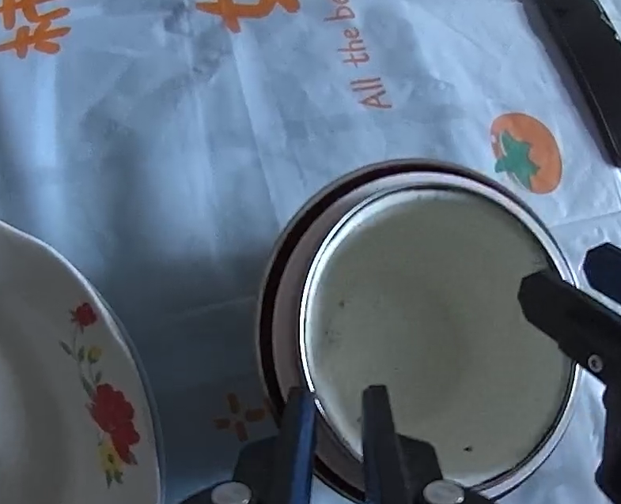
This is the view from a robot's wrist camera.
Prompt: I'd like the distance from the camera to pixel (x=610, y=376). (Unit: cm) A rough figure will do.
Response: 11 centimetres

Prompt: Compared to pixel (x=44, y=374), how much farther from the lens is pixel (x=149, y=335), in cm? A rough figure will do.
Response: 3 centimetres

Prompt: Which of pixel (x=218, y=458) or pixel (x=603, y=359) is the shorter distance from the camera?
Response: pixel (x=603, y=359)

